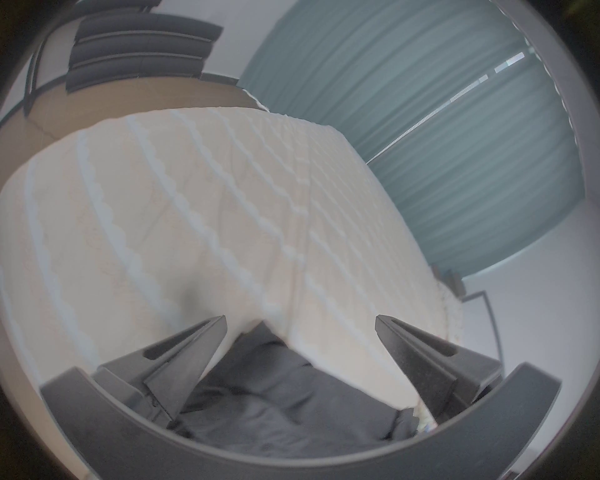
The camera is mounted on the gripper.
Input: Tell me how far it is between pixel 251,354 and pixel 424,213. Report lengths in cm.
Output: Just about 174.1cm.
Input: How far away from the viewer does pixel 154,193 sit? Report lengths in cm.
Output: I'd say 13.5cm.
Input: Guess how far pixel 194,302 is from the lens. Report lengths in cm.
Output: Roughly 12.6cm.
Input: Let me know the depth of pixel 288,264. Report lengths in cm.
Output: Depth: 21.8cm.
Input: Tell me how far it is between pixel 324,351 and pixel 194,302. Report lengths in cm.
Output: Roughly 17.5cm in a straight line.
Input: At what distance from the camera does pixel 424,213 appear? Report lengths in cm.
Output: About 130.2cm from the camera.
Input: Which one is more in the foreground, pixel 355,335 or pixel 324,351?
Output: Pixel 324,351 is closest.
Input: Say the depth of pixel 251,354. Report lengths in cm.
Output: It's about 12.3cm away.
